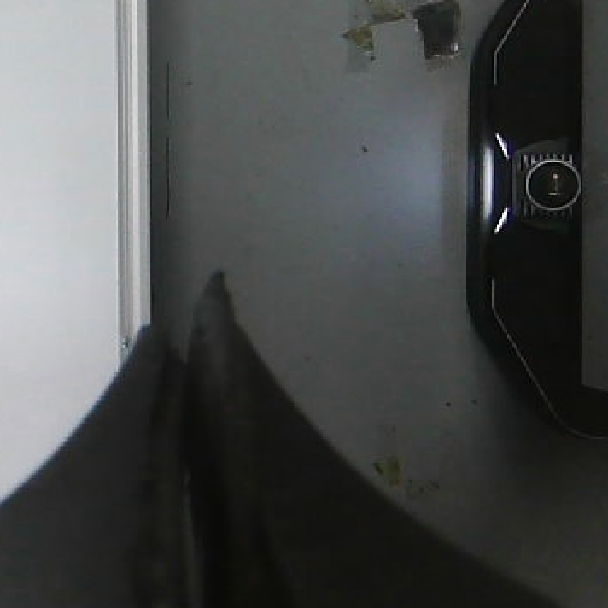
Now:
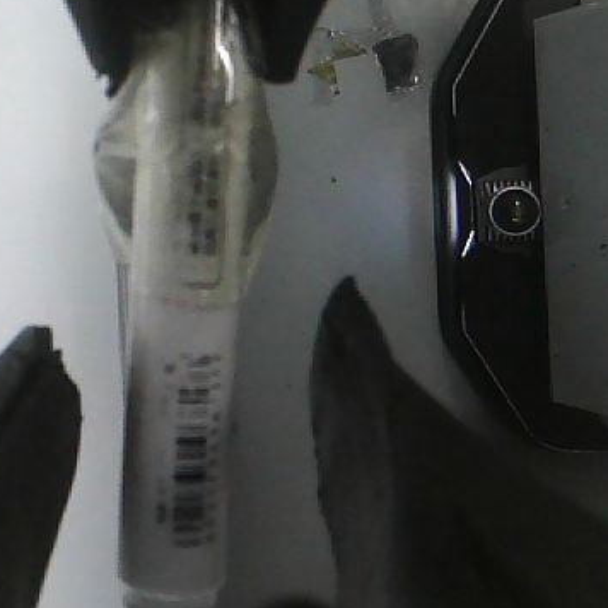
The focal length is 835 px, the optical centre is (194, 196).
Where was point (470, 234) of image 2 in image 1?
[505, 209]
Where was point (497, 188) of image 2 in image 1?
[535, 161]
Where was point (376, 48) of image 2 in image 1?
[416, 13]
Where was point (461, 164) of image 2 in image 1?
[499, 136]
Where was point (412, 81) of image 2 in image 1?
[452, 48]
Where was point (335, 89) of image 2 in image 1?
[371, 55]
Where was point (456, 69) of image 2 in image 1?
[499, 36]
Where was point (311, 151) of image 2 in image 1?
[342, 118]
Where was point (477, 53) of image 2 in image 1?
[521, 19]
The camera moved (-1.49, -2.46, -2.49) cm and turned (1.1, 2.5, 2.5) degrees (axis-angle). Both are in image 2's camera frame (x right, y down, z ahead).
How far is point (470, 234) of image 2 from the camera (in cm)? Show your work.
Match in image 1: (505, 209)
Lens distortion: small
With the camera's turn undone = (505, 209) rotated by (-1.1, -2.5, -2.5) degrees = (465, 212)
Shift in y = 212 − 234 = -22 px
Pixels from centre = 212 − 196 = 16 px
Depth = (focal length × move down − pixels from centre × move ahead) / shift = (835 × (-2.46) − 16 × (-2.49)) / (-22) = (-2054.1 − (-39.84)) / (-22) = -2014.26 / (-22) = 91.6 cm
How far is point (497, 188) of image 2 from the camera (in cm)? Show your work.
Match in image 1: (535, 161)
Lens distortion: small
With the camera's turn undone = (535, 161) rotated by (-1.1, -2.5, -2.5) degrees = (492, 164)
Shift in y = 164 − 188 = -24 px
Pixels from centre = 164 − 196 = -32 px
Depth = (focal length × move down − pixels from centre × move ahead) / shift = (835 × (-2.46) − (-32) × (-2.49)) / (-24) = (-2054.1 − 79.68) / (-24) = -2133.78 / (-24) = 88.9 cm
